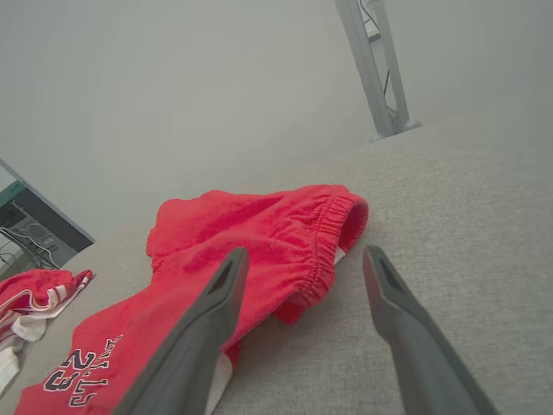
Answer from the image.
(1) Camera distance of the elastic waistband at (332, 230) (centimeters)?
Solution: I'd say 16.1 centimeters.
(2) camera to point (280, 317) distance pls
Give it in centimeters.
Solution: 17.7 centimeters, roughly.
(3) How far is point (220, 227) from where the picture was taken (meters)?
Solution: Point (220, 227) sits about 0.269 meters away.
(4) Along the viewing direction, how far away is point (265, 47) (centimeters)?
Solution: About 53.6 centimeters.
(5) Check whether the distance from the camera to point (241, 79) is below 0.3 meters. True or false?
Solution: False.
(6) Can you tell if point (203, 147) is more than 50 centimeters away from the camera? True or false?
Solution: True.
